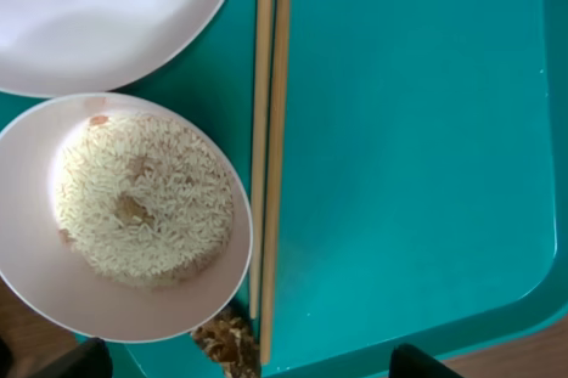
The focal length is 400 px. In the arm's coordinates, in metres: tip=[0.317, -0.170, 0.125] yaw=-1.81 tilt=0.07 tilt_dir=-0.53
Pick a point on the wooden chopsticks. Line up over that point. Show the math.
Wooden chopsticks: at (269, 170)
Where the gripper would land: (246, 220)
Offset right in the image: about 0.012 m
Offset up in the image: about 0.013 m
Image right, in the arm's axes = (cos(yaw), sin(yaw)) = (cos(-1.81), sin(-1.81)) = (-0.237, -0.972)
Image up, in the arm's axes = (-sin(yaw), cos(yaw)) = (0.972, -0.237)
Move = offset right * image right + offset up * image up = 0.012 * (-0.237, -0.972) + 0.013 * (0.972, -0.237) = (0.010, -0.015) m
New position = tip + move = (0.317, -0.170) + (0.010, -0.015) = (0.327, -0.185) m
Distance to move = sqrt(0.010^2 + (-0.015)^2) = 0.018 m
Lined up before moving (within 0.02 m)? 0.018 < 0.02, so yes
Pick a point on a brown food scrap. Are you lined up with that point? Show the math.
Brown food scrap: at (231, 350)
Where the gripper would land: (246, 220)
Offset right in the image: about -0.007 m
Offset up in the image: about -0.092 m
Image right, in the arm's axes = (cos(yaw), sin(yaw)) = (cos(-1.81), sin(-1.81)) = (-0.237, -0.972)
Image up, in the arm's axes = (-sin(yaw), cos(yaw)) = (0.972, -0.237)
Move = offset right * image right + offset up * image up = -0.007 * (-0.237, -0.972) + (-0.092) * (0.972, -0.237) = (-0.088, 0.029) m
New position = tip + move = (0.317, -0.170) + (-0.088, 0.029) = (0.229, -0.141) m
Distance to move = sqrt((-0.088)^2 + 0.029^2) = 0.093 m
Lined up (within 0.02 m)? 0.093 >= 0.02, so no
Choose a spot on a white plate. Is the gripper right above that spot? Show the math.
White plate: at (44, 43)
Where the gripper would land: (246, 220)
Offset right in the image: about -0.092 m
Offset up in the image: about 0.073 m
Image right, in the arm's axes = (cos(yaw), sin(yaw)) = (cos(-1.81), sin(-1.81)) = (-0.237, -0.972)
Image up, in the arm's axes = (-sin(yaw), cos(yaw)) = (0.972, -0.237)
Move = offset right * image right + offset up * image up = -0.092 * (-0.237, -0.972) + 0.073 * (0.972, -0.237) = (0.093, 0.072) m
New position = tip + move = (0.317, -0.170) + (0.093, 0.072) = (0.410, -0.098) m
Distance to move = sqrt(0.093^2 + 0.072^2) = 0.118 m
Lined up (within 0.02 m)? 0.118 >= 0.02, so no
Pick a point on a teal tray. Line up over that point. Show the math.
Teal tray: at (433, 182)
Where the gripper would land: (246, 220)
Offset right in the image: about 0.103 m
Offset up in the image: about 0.005 m
Image right, in the arm's axes = (cos(yaw), sin(yaw)) = (cos(-1.81), sin(-1.81)) = (-0.237, -0.972)
Image up, in the arm's axes = (-sin(yaw), cos(yaw)) = (0.972, -0.237)
Move = offset right * image right + offset up * image up = 0.103 * (-0.237, -0.972) + 0.005 * (0.972, -0.237) = (-0.020, -0.101) m
New position = tip + move = (0.317, -0.170) + (-0.020, -0.101) = (0.297, -0.271) m
Distance to move = sqrt((-0.020)^2 + (-0.101)^2) = 0.103 m
Lined up before moving (within 0.02 m)? 0.103 >= 0.02, so no
